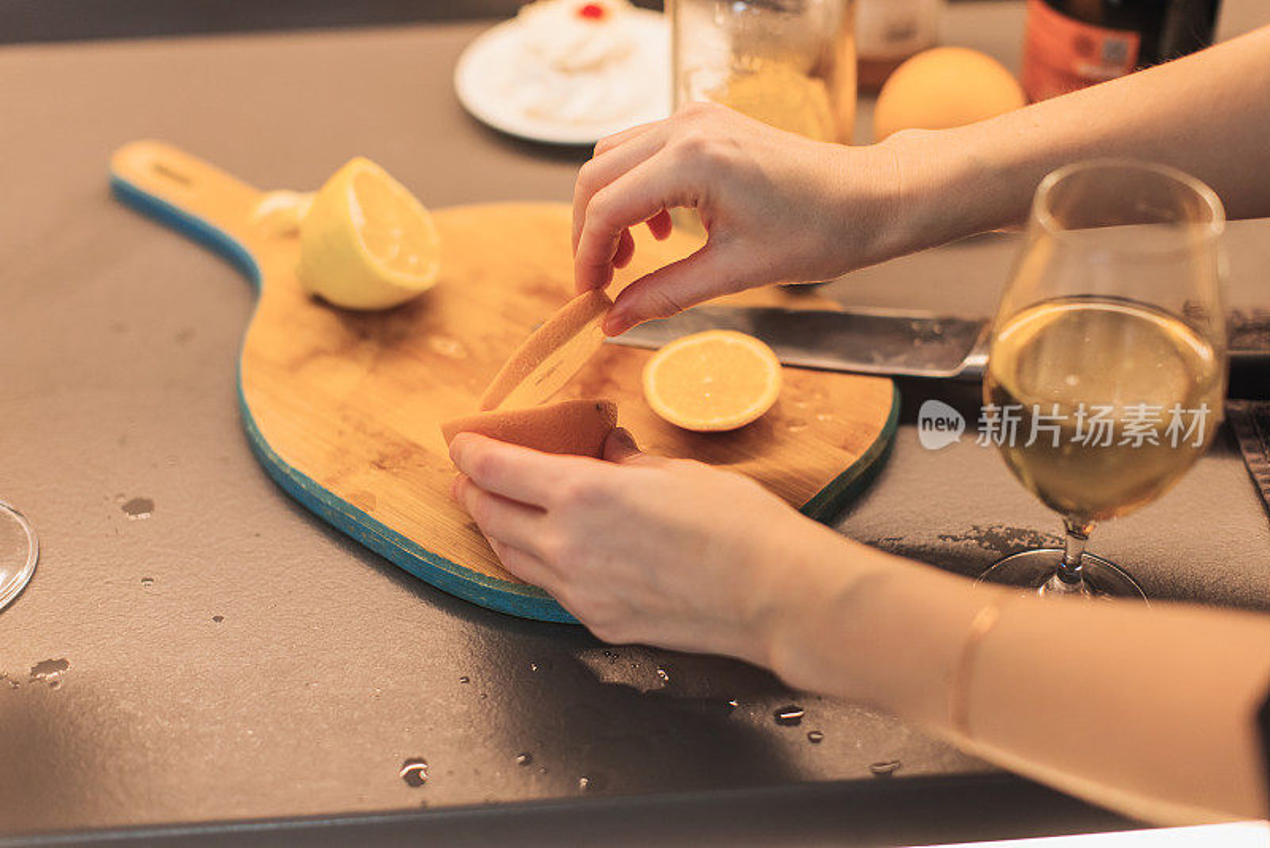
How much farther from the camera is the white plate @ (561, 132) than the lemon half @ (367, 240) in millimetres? Roughly 149 millimetres farther from the camera.
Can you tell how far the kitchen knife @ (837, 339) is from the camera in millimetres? Looks like 873 millimetres.
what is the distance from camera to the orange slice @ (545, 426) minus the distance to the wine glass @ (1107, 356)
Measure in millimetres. The orange slice @ (545, 426) sits 100 millimetres further back.
